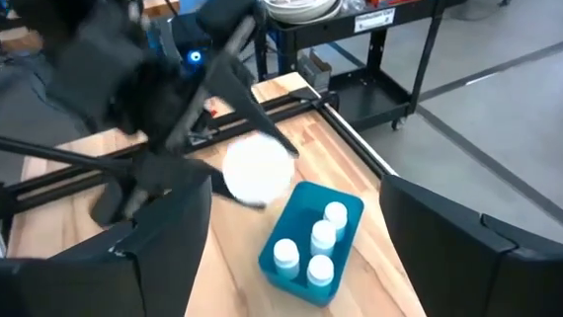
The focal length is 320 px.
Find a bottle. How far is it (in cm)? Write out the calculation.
Location: (286, 251)
Edges: (274, 258), (298, 258)
Size in pixels = 298 - 274 = 24 px
True size: about 3.8 cm
Distance from the camera = focal length * true size / size in pixels = 320 * 3.8 / 24 = 50.7 cm
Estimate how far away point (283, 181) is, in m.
0.175
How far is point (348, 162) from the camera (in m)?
0.719
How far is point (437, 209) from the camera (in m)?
0.079
